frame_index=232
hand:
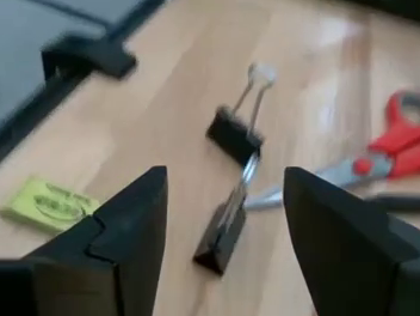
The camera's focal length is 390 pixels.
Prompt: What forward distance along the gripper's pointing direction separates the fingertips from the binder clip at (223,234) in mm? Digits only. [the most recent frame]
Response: 40

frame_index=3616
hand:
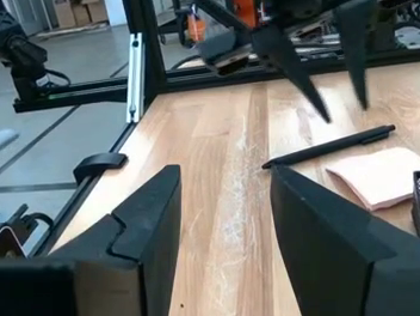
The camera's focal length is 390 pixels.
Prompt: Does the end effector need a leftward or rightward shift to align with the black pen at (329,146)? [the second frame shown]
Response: right

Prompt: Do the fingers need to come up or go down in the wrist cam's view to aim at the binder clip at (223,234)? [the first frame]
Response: down

